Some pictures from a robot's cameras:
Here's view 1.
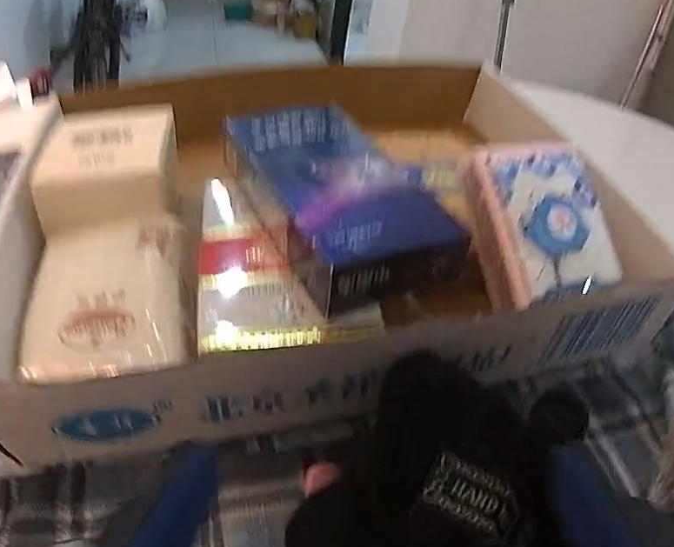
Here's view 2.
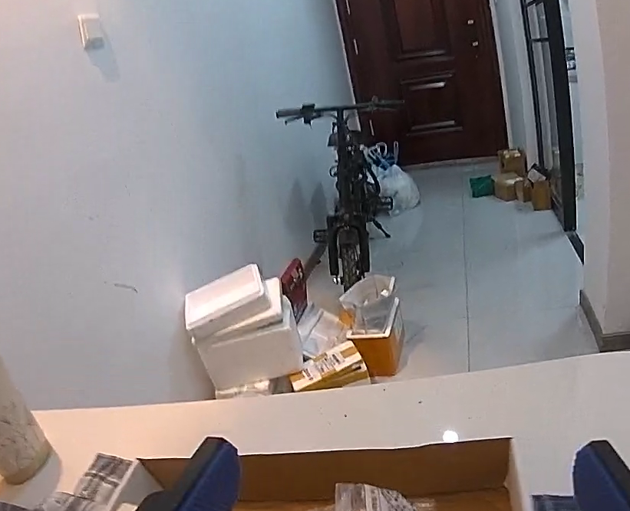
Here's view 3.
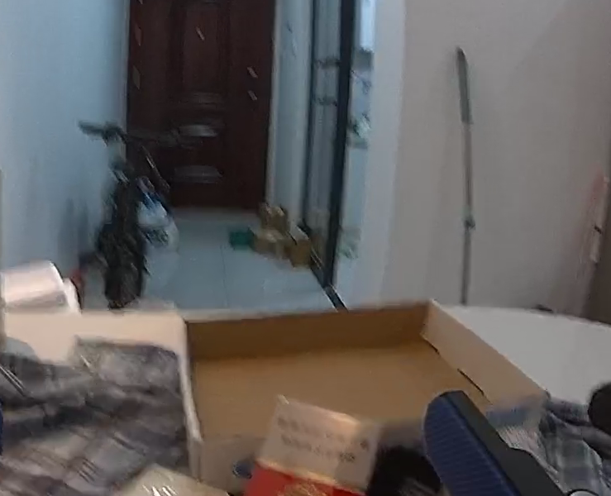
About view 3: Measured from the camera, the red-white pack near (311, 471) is 22.9 cm away.
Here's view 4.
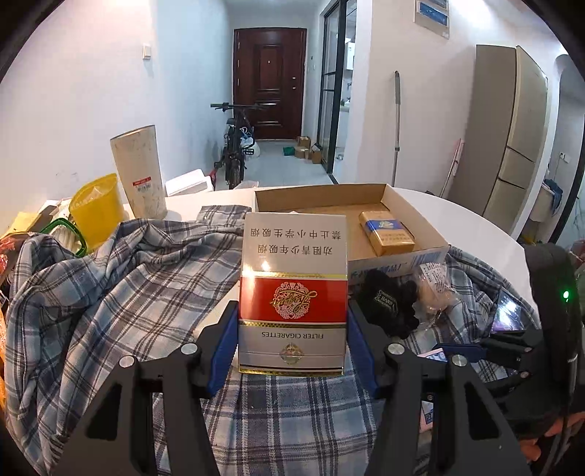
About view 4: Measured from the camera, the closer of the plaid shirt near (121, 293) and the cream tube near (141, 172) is the plaid shirt.
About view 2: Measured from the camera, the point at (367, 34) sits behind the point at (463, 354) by 205.3 cm.
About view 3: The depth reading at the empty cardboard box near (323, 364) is 43.6 cm.
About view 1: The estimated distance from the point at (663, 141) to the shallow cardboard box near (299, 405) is 44.0 cm.
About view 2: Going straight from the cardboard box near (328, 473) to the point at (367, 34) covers 390.2 cm.
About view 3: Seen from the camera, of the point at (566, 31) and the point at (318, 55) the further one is the point at (318, 55).
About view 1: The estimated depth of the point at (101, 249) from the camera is 17.2 cm.
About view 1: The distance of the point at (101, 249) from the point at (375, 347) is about 10.2 cm.
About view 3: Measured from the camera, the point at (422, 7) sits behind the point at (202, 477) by 119.8 cm.
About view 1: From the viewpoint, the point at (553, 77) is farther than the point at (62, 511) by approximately 138.3 cm.
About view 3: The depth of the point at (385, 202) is 167.3 cm.
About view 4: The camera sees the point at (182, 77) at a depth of 117.4 cm.
